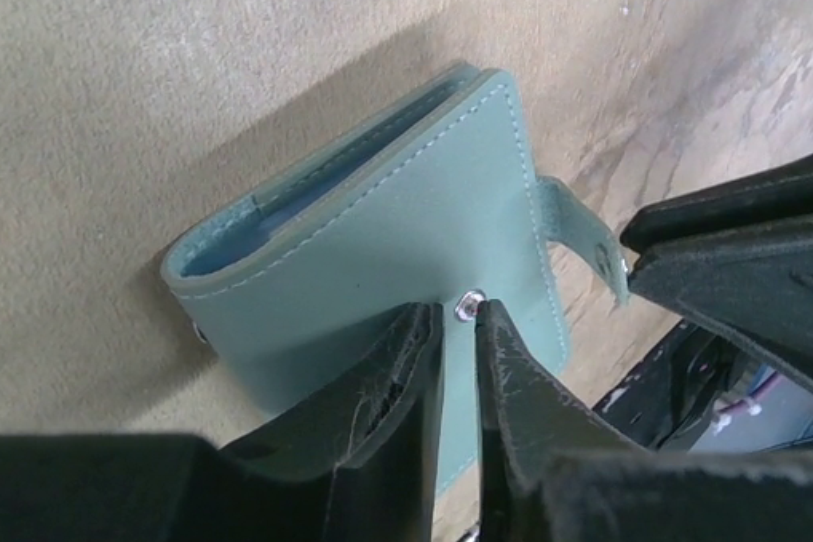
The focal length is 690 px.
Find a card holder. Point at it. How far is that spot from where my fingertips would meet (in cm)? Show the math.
Where the fingertips would meet: pixel (458, 316), depth ≈ 14.8 cm
Card holder: pixel (416, 216), depth ≈ 13.7 cm
Ahead = object depth − fingertip depth = 13.7 − 14.8 = -1.1 cm
Right of the fingertips ≈ -0.8 cm
Down from the fingertips ≈ -2.2 cm
Distance = √(ahead² + right² + down²) = √((-1.1)² + (-0.8)² + (-2.2)²) = 2.6 cm
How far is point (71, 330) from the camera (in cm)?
11.3
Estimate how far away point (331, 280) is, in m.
0.129
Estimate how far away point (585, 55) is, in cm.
18.6
